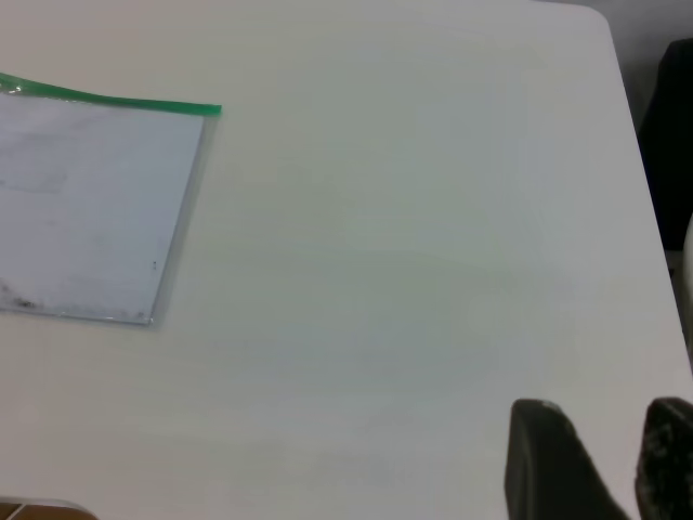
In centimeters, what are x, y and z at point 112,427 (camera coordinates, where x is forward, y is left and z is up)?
(46.3, 15.9, -11.3)

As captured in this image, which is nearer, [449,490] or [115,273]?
[449,490]

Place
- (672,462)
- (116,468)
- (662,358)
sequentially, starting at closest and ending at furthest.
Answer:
(672,462), (116,468), (662,358)

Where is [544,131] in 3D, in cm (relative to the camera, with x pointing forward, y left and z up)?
(64.2, -19.7, 13.0)

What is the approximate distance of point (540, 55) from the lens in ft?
2.301

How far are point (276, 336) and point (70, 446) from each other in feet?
0.528

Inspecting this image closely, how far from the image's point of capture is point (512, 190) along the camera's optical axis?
0.601m

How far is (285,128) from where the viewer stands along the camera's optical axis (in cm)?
62.6

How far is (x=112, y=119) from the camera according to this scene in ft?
2.027

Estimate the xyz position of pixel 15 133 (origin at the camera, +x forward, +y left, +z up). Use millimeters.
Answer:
(602, 294, 120)

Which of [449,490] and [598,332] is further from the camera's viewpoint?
[598,332]

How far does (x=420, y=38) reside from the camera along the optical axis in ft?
2.315

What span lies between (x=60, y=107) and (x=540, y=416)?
0.612m

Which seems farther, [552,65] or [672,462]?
[552,65]

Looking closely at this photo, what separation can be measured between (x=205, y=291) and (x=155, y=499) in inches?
6.31

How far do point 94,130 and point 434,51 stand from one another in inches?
13.81

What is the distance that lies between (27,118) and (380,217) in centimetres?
33.8

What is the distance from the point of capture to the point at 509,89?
672 millimetres

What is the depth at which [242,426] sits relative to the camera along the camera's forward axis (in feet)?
1.539

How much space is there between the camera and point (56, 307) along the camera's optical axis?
51.0cm

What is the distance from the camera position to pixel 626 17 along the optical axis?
2.747 ft

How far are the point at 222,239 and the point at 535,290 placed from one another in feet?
0.863

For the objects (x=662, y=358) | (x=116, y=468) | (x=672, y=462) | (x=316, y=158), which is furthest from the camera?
(x=316, y=158)
